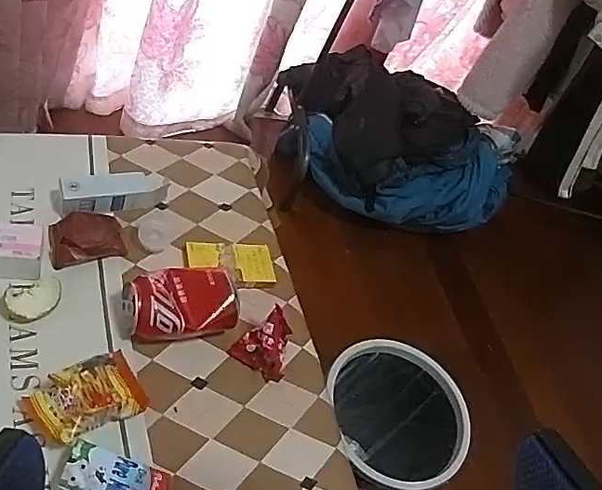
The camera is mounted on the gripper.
**Question:** Report the point-to-point distance between pixel (535,165) and pixel (401,112). I need it in feet.
**Answer:** 1.3 ft

**Question:** camera to pixel (395,179) distance pls
I need it in feet.
**Answer:** 4.4 ft

**Question:** Need depth of pixel (58,341) from the camera. I need it in feet.
**Answer:** 1.7 ft

**Question:** Estimate how far from the lens pixel (401,112) is. I need it in feet.
**Answer:** 4.4 ft

**Question:** Is the gap between the camera and pixel (535,165) smaller than 10 ft?
**Answer:** yes

**Question:** For this photo, is pixel (43,228) or pixel (294,98) closer to the camera?
**Answer:** pixel (43,228)

